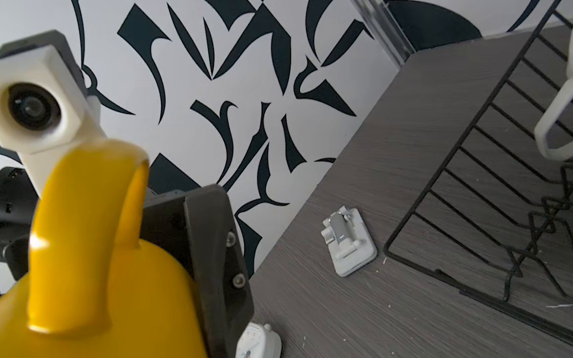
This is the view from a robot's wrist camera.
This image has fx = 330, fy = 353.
1. Could you tell me how far apart point (509,129) and point (331,46) really are, in mm?
377 mm
2. How far back from the lens is point (509,129), in mm?
524 mm
3. So how far away from us is point (331,46) in this picture, in mm?
778 mm
4. 1000 mm — is point (398,186) closer than that to the camera?
yep
5. Is point (519,276) or is point (168,113) the farther one from the camera?
point (168,113)
6. i need the depth for point (444,26)
Use mm.
741 mm
